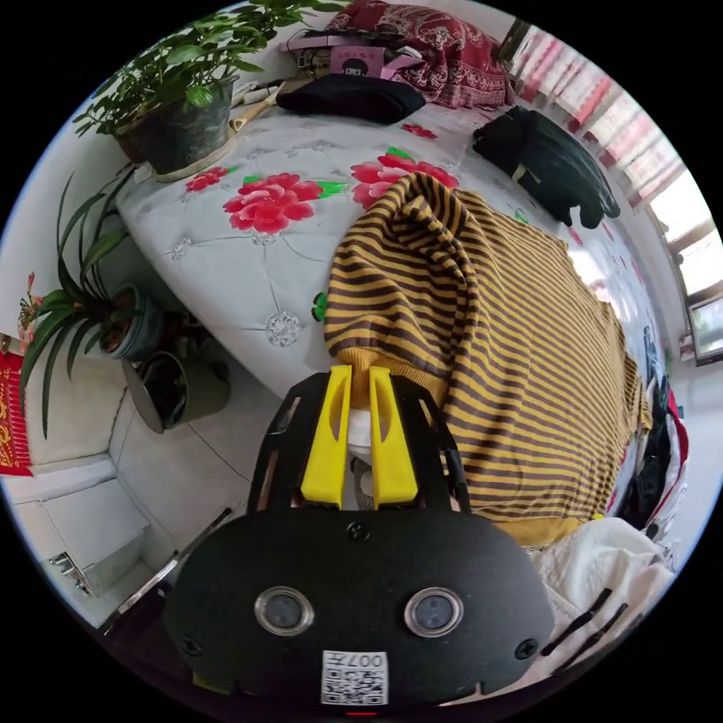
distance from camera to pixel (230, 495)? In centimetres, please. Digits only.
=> 101.5
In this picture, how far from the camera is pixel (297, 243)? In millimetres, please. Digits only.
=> 244
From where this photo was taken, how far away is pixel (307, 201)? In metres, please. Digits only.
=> 0.259
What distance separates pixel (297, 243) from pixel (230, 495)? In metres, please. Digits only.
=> 1.446
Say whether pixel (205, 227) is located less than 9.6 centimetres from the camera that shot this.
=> no
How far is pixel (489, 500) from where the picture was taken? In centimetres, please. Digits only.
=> 21.3
